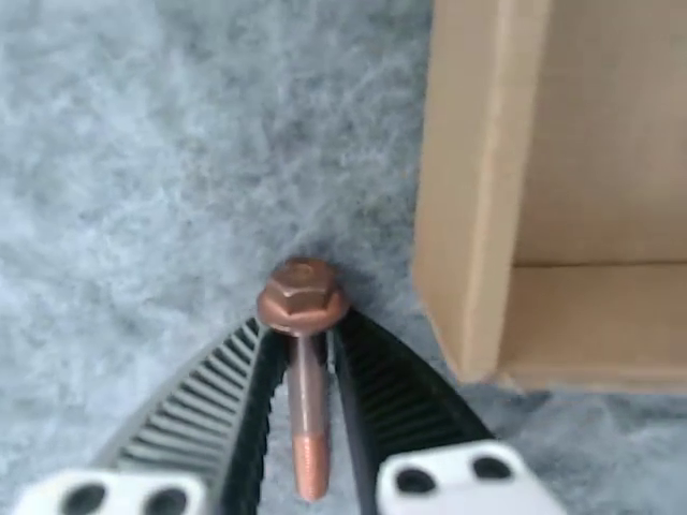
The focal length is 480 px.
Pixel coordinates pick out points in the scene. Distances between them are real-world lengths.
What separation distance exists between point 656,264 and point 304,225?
0.257 feet

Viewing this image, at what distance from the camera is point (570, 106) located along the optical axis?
0.093 metres

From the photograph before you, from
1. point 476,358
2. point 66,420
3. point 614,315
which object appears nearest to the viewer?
point 476,358

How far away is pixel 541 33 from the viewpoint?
0.051m

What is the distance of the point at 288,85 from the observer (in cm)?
9.0

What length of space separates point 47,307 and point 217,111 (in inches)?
2.32

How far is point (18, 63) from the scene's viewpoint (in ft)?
0.285

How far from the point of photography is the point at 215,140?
0.308 ft

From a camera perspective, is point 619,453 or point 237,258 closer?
point 237,258

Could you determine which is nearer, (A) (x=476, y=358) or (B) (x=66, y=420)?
(A) (x=476, y=358)

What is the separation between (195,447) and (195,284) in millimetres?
38

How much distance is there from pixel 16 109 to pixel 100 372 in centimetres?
6.0

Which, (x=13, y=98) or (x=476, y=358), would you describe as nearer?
(x=476, y=358)

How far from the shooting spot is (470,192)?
6.2 centimetres

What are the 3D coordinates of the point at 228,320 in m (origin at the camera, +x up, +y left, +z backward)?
(-0.014, 0.026, -0.110)

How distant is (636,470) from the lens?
136 millimetres

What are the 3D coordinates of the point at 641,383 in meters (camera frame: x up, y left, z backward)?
(-0.019, -0.046, -0.074)

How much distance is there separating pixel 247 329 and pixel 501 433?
73 mm

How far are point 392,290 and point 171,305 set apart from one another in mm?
50

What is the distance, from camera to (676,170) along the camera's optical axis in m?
0.099

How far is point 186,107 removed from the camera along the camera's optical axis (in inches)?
3.59

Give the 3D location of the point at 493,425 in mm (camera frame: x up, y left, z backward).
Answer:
(-44, -39, -127)

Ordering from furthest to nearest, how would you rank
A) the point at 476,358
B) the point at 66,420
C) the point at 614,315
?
the point at 66,420 > the point at 614,315 > the point at 476,358
